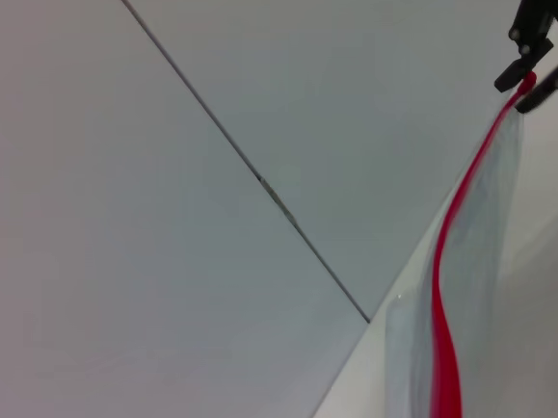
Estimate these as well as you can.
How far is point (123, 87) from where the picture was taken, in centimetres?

From the lens, point (123, 87) is about 35.0 centimetres away.

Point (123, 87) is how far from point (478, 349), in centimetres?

From point (478, 349) to point (123, 87) it is 29.8 centimetres.

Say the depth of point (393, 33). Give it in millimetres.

Point (393, 33) sits 498 millimetres from the camera.

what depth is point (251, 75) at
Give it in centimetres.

In camera coordinates, point (251, 75) has a depth of 40.7 centimetres.

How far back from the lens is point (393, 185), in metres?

From the lens, point (393, 185) is about 0.514 metres away.

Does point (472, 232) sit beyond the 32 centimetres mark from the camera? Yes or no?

yes

